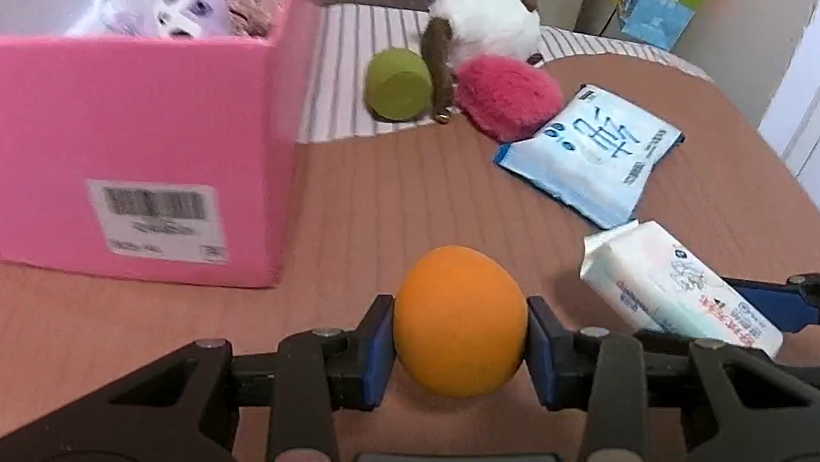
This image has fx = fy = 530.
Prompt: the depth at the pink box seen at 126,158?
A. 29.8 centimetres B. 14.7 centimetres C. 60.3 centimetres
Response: B

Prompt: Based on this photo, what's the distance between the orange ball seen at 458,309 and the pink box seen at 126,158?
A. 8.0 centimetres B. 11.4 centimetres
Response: B

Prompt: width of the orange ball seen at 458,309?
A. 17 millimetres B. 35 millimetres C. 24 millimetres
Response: B

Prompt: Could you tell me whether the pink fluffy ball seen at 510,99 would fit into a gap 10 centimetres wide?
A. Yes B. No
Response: A

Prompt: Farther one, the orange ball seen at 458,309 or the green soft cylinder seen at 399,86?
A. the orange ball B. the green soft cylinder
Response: B

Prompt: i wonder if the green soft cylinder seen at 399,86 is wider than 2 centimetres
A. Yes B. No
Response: A

